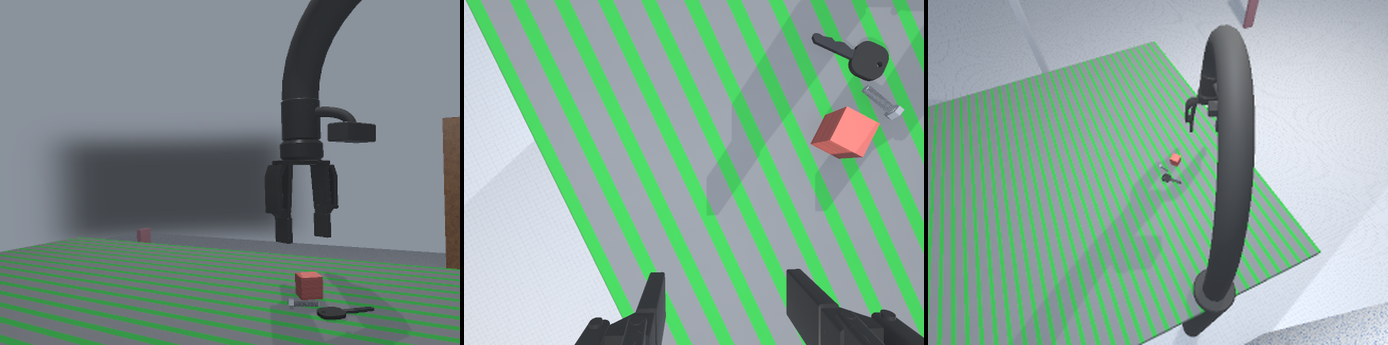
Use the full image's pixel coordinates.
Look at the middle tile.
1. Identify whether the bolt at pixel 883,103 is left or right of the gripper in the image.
I'm going with right.
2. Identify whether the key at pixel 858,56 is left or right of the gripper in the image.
I'm going with right.
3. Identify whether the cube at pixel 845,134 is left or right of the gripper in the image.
I'm going with right.
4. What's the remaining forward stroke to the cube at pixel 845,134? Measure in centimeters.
About 2.0 cm, forward only.
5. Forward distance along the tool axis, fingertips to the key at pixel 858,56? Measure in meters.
0.041 m or so.
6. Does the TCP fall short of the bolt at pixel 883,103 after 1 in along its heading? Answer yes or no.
yes
